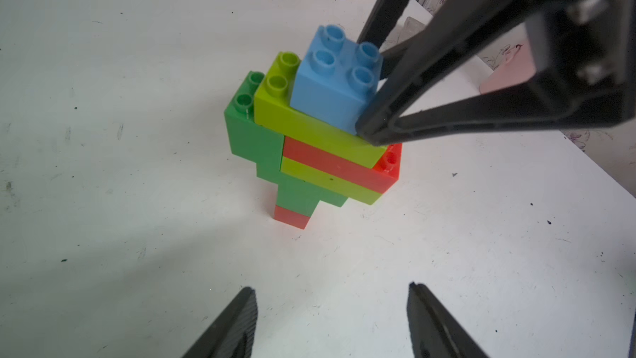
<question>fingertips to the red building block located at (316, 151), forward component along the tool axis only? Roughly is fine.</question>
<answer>0.04 m.</answer>
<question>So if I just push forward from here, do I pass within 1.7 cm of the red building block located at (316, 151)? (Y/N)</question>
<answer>N.</answer>
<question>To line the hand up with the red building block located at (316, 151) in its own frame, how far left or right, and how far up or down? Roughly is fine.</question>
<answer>Left: 0.01 m / up: 0.04 m.</answer>
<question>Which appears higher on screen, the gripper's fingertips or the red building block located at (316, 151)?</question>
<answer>The red building block located at (316, 151).</answer>
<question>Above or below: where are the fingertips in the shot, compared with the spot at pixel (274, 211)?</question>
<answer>Below.</answer>
